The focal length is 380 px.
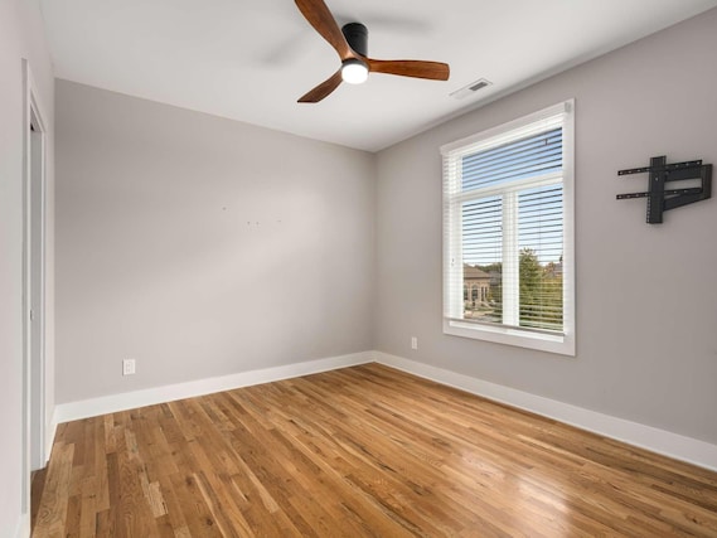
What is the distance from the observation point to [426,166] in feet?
13.9

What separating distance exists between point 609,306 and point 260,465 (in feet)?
8.43

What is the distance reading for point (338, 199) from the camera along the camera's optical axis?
4.69 metres

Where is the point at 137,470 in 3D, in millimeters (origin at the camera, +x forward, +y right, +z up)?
(2322, -1313, -1204)

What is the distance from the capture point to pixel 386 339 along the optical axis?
4.78 meters

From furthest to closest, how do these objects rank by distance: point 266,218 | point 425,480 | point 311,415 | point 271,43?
point 266,218 > point 311,415 > point 271,43 > point 425,480

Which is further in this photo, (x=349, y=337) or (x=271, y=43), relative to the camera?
(x=349, y=337)

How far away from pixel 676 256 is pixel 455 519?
2071 millimetres

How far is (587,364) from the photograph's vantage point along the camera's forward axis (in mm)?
2759

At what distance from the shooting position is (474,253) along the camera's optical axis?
3.72 metres

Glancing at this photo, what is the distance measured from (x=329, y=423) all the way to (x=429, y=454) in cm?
85

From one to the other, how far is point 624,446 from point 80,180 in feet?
14.9

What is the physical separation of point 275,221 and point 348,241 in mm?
989

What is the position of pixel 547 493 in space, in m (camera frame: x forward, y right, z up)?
(1.99, 1.01, -1.20)

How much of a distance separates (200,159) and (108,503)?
113 inches

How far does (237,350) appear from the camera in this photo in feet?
12.9

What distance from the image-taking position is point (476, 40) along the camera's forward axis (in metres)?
2.54

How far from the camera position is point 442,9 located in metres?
2.26

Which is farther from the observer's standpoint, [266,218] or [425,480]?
[266,218]

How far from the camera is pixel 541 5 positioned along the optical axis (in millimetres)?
2193

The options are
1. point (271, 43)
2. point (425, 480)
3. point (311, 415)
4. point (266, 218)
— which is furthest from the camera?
point (266, 218)

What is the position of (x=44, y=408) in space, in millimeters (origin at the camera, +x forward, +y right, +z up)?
(2443, -1950, -871)

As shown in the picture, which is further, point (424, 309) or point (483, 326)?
point (424, 309)
